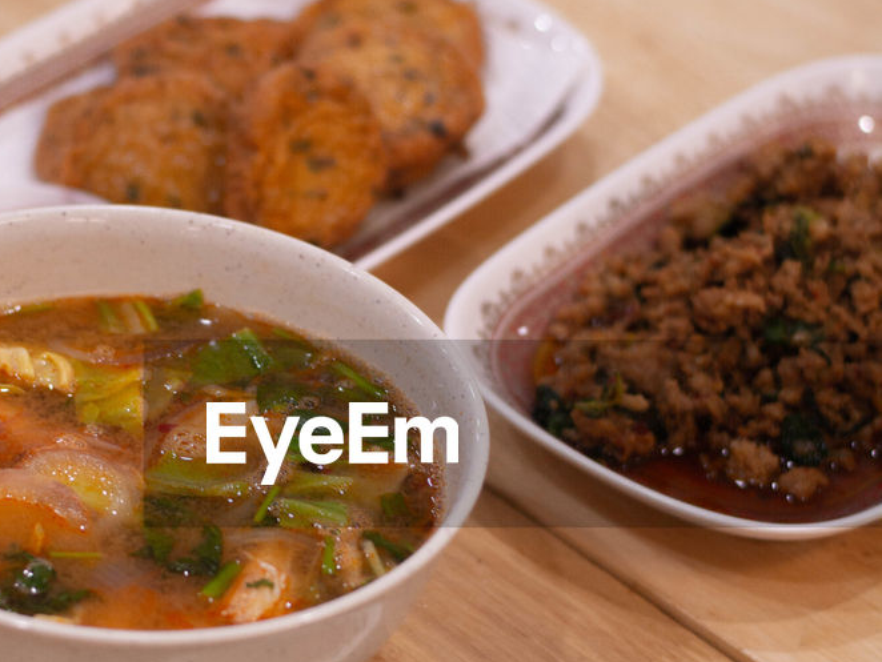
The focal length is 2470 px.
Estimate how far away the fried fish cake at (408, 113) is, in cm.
85.1
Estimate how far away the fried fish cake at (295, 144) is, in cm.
79.7
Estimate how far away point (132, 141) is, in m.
0.81
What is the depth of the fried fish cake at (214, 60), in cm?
87.4
